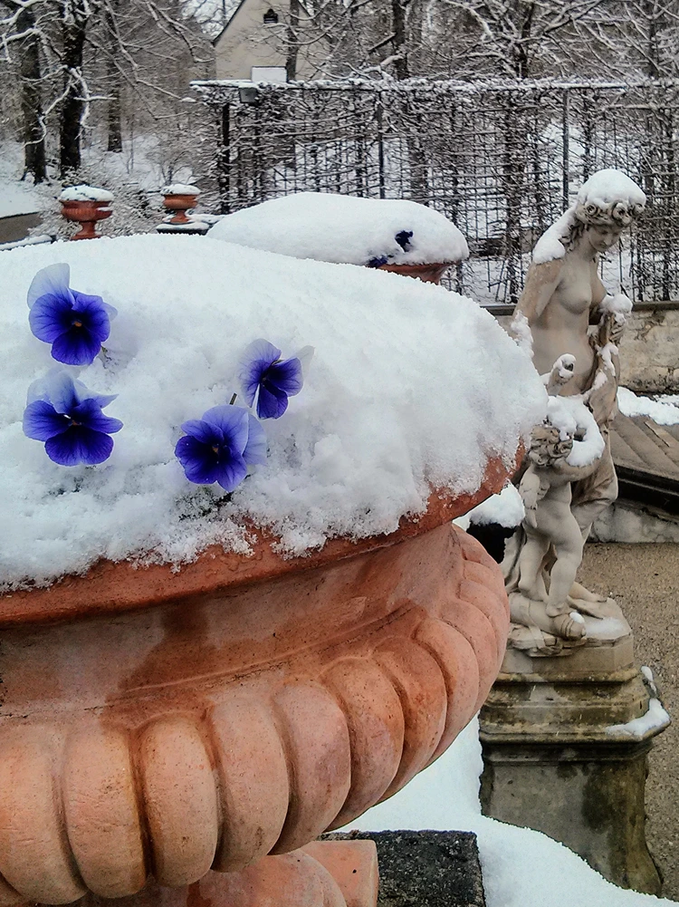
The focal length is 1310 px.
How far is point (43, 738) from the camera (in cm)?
223.1
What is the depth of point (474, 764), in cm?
460.7
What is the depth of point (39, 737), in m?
2.232
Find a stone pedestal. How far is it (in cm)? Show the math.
Location: (576, 752)
Edges: (551, 657), (611, 880)
Span in the image = sqrt((611 - 551)^2 + (880 - 657)^2) = 231 px
Physical span: about 79.6 cm
Distance = focal length * physical span / span in the image = 1310 * 79.6 / 231 = 451.4 cm
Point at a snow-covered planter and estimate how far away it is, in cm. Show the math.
Location: (350, 232)
Edges: (221, 219), (466, 245)
Span in the image = sqrt((466 - 221)^2 + (245 - 219)^2) = 246 px
Physical span: about 72.5 cm
Distance = focal length * physical span / span in the image = 1310 * 72.5 / 246 = 386.1 cm
